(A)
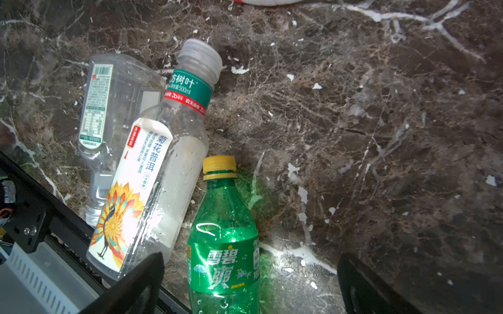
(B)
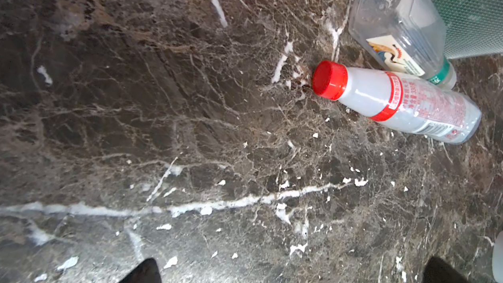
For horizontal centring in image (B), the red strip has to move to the left.
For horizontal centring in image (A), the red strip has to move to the right.
